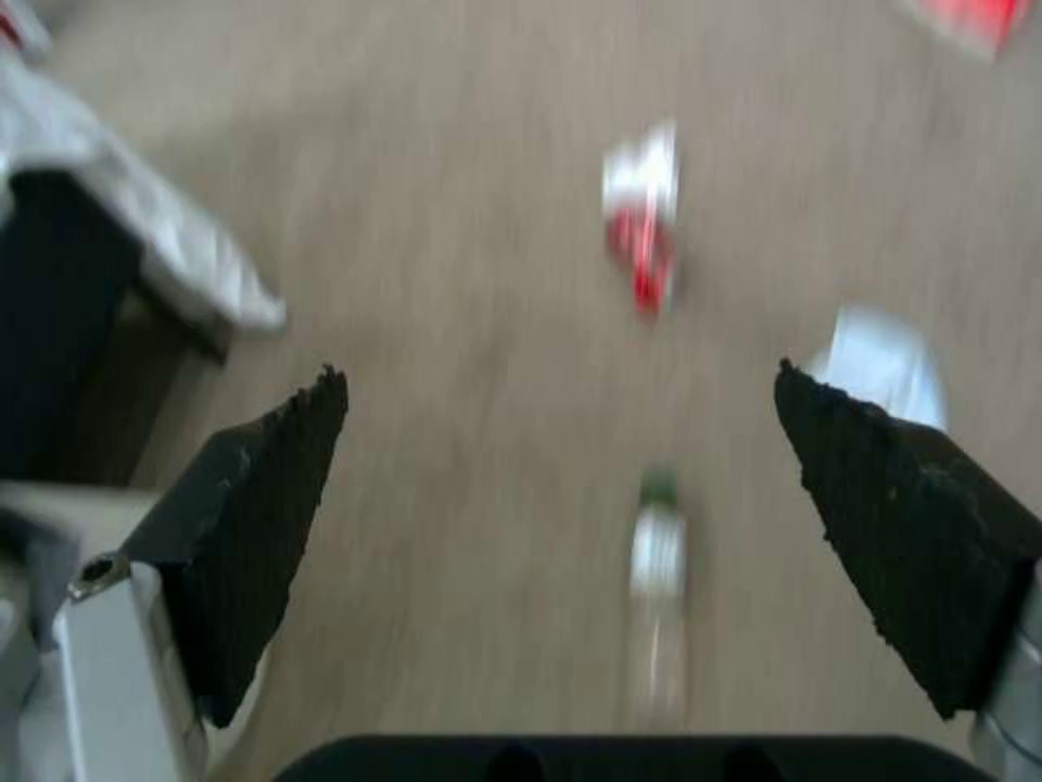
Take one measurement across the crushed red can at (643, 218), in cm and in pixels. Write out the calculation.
Physical span ~ 9.4 cm
Edge pixels: (604, 218), (675, 218)
Span in pixels = 675 - 604 = 71 px
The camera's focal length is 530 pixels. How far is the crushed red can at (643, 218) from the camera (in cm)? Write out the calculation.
Distance = focal length * physical span / span in pixels = 530 * 9.4 / 71 = 70.2 cm
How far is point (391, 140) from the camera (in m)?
1.011
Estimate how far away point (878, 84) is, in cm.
67.7
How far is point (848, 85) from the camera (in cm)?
69.1
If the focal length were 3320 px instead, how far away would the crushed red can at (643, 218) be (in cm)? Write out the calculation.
Distance = focal length * physical span / span in pixels = 3320 * 9.4 / 71 = 439.5 cm
